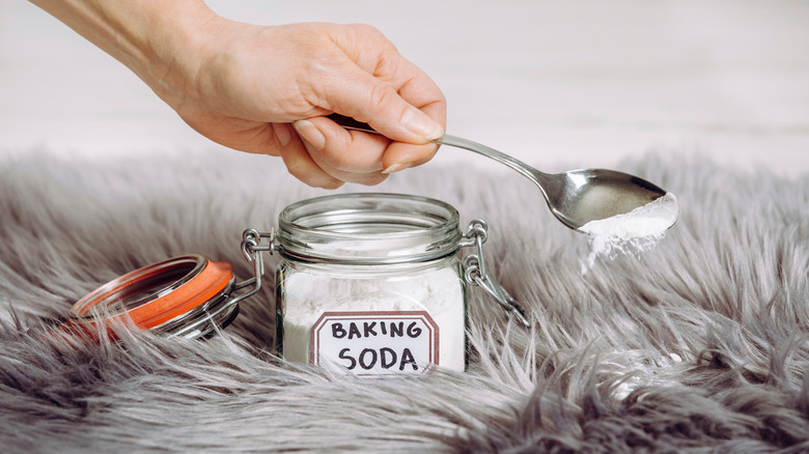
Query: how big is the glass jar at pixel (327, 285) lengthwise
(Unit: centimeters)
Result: Approx. 17.7 cm.
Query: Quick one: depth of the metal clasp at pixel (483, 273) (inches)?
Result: Approx. 20.4 in.
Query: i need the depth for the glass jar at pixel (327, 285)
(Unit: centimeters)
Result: Approx. 49.1 cm.
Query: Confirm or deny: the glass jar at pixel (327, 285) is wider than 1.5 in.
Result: Yes.
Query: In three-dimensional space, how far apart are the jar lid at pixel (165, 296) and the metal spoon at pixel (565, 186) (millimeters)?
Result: Approx. 191 mm.
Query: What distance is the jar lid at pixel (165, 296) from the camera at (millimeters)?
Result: Approx. 503 mm.
